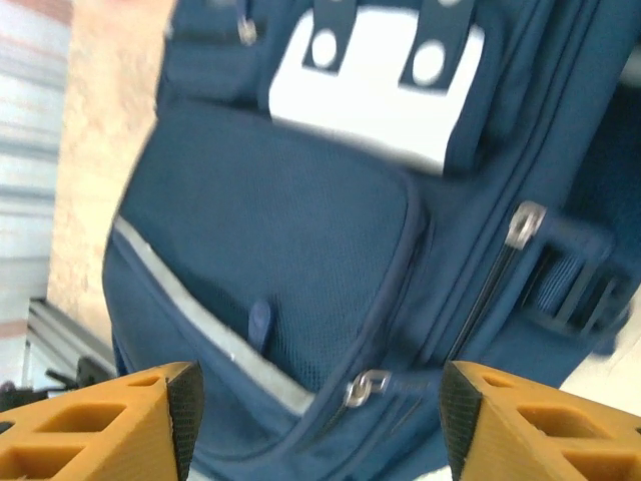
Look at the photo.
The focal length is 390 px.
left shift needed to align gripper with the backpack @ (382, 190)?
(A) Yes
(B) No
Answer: (B)
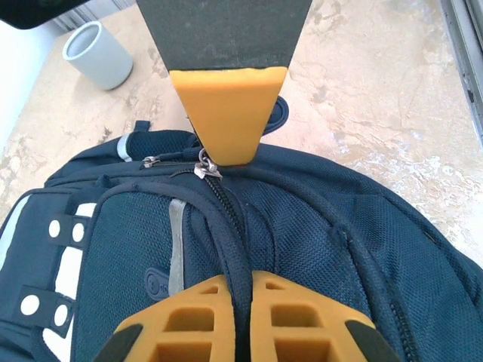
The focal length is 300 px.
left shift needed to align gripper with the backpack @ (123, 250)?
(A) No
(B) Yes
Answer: (B)
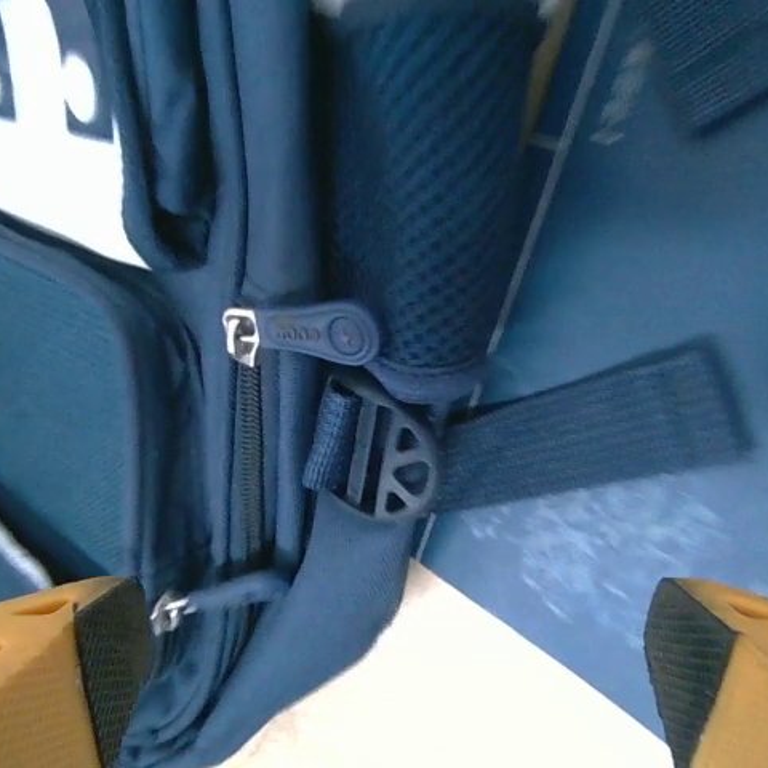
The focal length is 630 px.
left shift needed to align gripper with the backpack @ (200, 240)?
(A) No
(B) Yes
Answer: (B)
